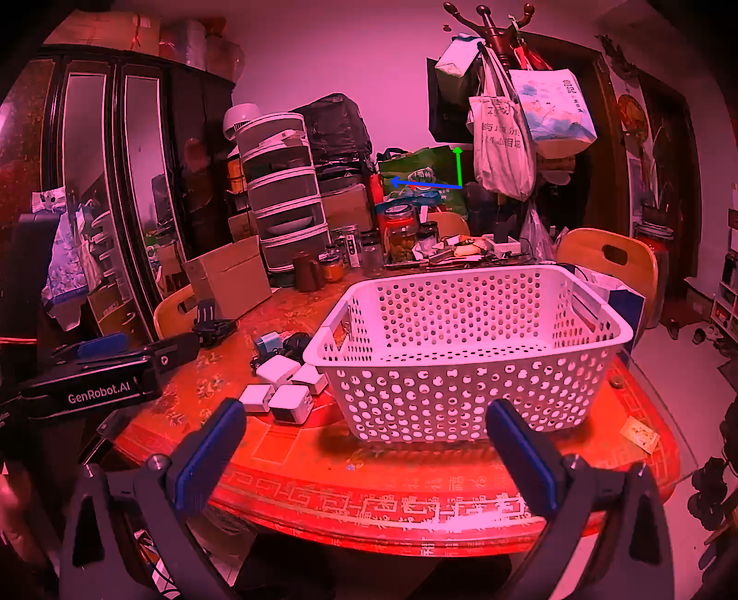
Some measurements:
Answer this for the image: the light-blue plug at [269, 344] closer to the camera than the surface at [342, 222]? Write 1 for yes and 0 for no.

1

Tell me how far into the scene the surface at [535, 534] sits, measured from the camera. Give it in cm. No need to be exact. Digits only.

16

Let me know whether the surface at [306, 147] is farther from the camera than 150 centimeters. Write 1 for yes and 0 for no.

0

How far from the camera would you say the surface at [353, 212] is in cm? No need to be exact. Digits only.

123

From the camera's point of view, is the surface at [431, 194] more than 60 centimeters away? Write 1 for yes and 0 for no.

1

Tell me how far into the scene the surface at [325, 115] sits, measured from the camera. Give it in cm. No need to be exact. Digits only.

109

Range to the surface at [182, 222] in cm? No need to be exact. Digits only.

103

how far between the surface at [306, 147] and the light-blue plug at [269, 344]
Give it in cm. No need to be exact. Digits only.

69

